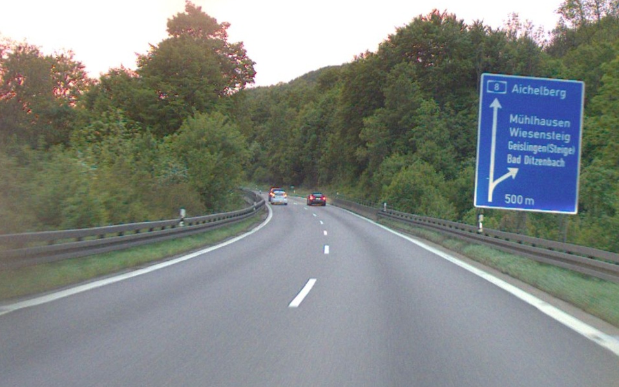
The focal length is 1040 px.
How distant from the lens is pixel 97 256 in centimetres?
2448

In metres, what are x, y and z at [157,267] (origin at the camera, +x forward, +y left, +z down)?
(25.90, 3.69, 1.71)

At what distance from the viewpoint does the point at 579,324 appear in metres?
14.1

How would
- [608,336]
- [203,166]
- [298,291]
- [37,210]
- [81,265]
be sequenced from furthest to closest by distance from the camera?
[203,166]
[37,210]
[81,265]
[298,291]
[608,336]

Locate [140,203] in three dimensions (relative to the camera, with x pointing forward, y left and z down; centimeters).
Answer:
(4459, 704, 41)

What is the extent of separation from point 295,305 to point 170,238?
639 inches

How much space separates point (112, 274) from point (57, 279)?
11.4 ft

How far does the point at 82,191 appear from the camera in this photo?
37.3 meters

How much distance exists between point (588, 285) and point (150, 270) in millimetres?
11134

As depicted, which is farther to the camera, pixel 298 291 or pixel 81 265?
pixel 81 265

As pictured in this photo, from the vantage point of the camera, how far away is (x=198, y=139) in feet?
228

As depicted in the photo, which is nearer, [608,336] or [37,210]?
[608,336]

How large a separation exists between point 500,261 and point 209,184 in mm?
43303

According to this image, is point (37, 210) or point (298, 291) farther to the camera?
point (37, 210)

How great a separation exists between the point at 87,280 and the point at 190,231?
1551 cm

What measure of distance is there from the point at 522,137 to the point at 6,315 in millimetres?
32756

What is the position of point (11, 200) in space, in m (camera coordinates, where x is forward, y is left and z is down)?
(43.87, 12.07, 0.29)

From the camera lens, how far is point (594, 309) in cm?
1599

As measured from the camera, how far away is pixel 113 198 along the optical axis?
134 feet

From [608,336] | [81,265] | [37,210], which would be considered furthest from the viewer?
[37,210]

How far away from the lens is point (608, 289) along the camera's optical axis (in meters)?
16.0

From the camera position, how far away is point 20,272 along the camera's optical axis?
1890cm

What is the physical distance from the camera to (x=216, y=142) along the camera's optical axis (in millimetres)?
69746
